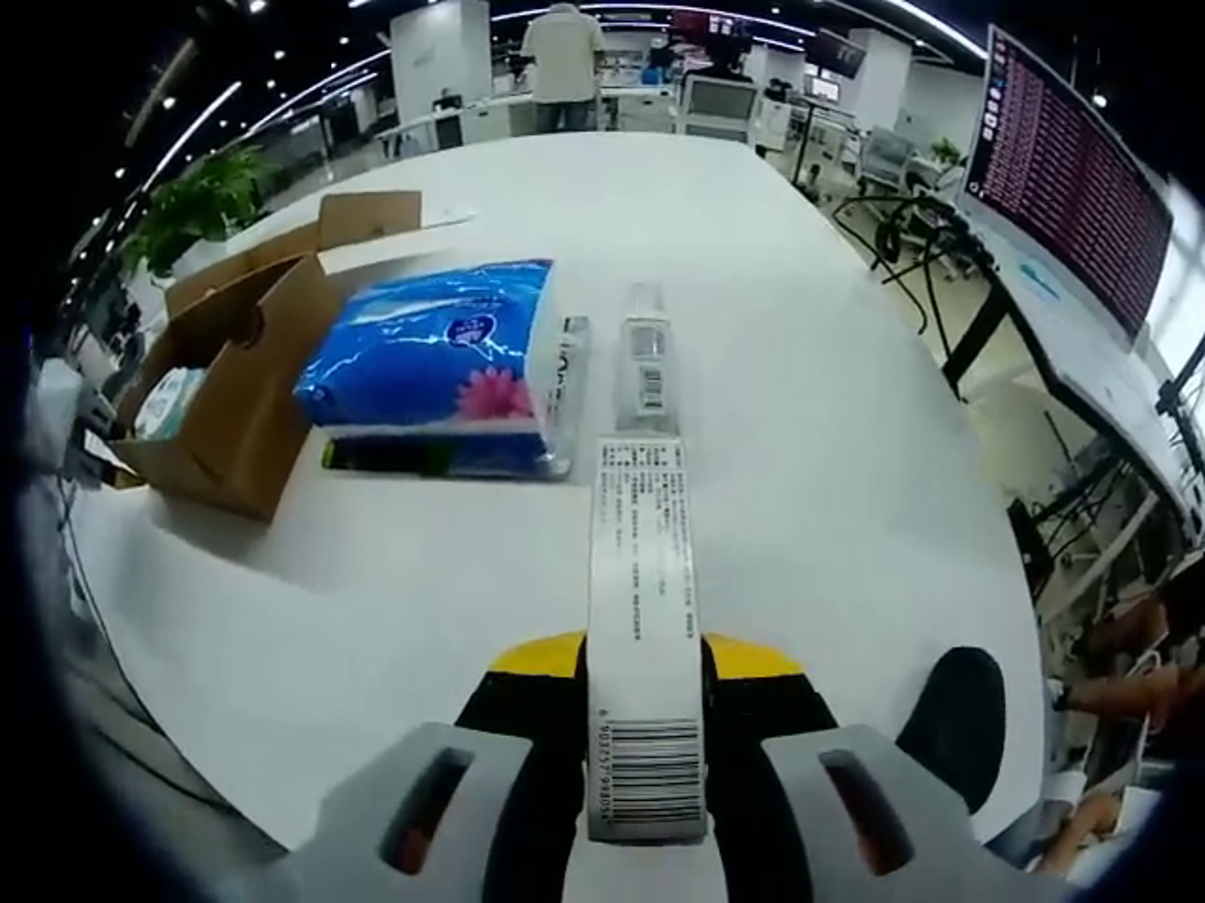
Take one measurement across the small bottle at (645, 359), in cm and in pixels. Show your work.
True span ≈ 2.7 cm
Edges: (620, 359), (674, 359)
Span in pixels = 674 - 620 = 54 px
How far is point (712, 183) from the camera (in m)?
0.452
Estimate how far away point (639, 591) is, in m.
0.091
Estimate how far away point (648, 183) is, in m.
0.436
